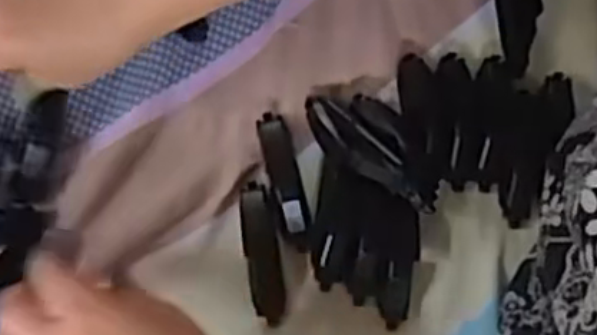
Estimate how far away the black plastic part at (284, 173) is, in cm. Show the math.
Edge pixels: (269, 112), (302, 252)
Actual size ≈ 8.2 cm
Apparent size = √((302 - 269)² + (252 - 112)²) = 144 px
Focal length ≈ 920 px
Distance from the camera = focal length · actual size / apparent size = 920 · 8.2 / 144 = 52.4 cm
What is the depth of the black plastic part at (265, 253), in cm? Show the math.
Edge pixels: (253, 178), (274, 327)
Actual size ≈ 8.5 cm
Apparent size = √((274 - 253)² + (327 - 178)²) = 150 px
Distance from the camera = focal length · actual size / apparent size = 920 · 8.5 / 150 = 52.1 cm
